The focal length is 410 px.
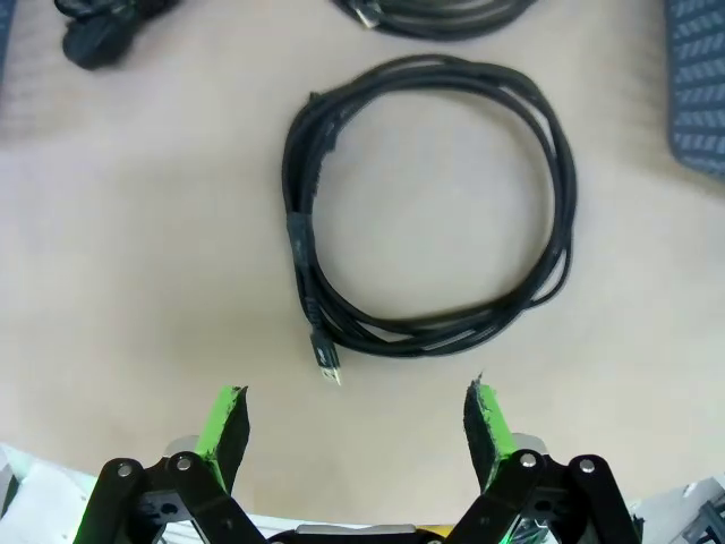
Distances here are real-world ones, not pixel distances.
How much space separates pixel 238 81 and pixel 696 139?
0.910 ft

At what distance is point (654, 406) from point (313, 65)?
0.35 metres

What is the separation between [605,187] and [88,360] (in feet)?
1.23

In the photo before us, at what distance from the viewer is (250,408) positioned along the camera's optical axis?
261mm

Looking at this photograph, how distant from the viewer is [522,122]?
0.689 ft

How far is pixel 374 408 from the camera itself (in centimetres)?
26.1

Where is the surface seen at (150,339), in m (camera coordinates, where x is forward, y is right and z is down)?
(0.247, -0.141, 0.040)

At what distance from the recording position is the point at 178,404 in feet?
0.86

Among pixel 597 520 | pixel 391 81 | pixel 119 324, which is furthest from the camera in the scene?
pixel 119 324

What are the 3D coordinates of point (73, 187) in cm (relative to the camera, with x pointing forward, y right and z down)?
(21.8, -18.9, -6.0)

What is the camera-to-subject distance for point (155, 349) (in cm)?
24.9

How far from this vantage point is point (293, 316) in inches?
9.53

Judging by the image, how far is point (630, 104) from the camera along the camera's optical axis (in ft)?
0.67

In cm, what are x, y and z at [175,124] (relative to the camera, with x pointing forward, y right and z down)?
(20.9, -10.8, -9.0)

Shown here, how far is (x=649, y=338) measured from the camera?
0.818ft

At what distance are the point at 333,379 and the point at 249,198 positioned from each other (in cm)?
12.0

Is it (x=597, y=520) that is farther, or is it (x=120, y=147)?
(x=120, y=147)

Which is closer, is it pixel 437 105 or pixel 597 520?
pixel 597 520

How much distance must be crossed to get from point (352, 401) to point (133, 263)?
0.550 ft

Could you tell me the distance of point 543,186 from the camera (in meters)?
0.22

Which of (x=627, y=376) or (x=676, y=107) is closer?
(x=676, y=107)

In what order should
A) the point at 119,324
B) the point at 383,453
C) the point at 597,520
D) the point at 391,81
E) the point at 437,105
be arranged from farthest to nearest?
the point at 383,453 > the point at 119,324 > the point at 437,105 > the point at 391,81 > the point at 597,520

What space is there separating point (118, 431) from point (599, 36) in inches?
17.42
